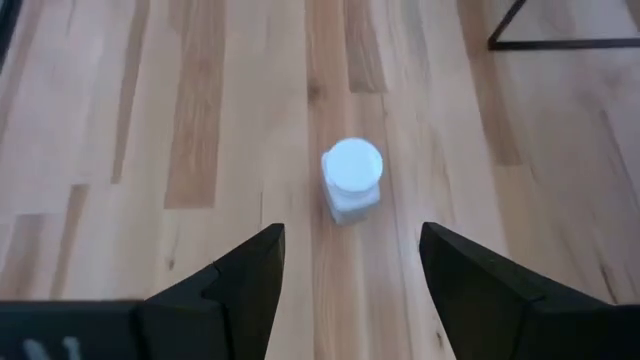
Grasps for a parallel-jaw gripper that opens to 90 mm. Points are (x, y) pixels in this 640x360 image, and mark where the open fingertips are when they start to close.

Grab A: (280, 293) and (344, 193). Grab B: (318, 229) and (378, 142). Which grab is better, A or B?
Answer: B

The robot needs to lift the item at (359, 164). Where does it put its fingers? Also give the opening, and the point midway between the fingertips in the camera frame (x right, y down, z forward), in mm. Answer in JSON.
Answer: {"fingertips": [[310, 184], [390, 183]], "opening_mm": 61, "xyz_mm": [22, 0, 252]}

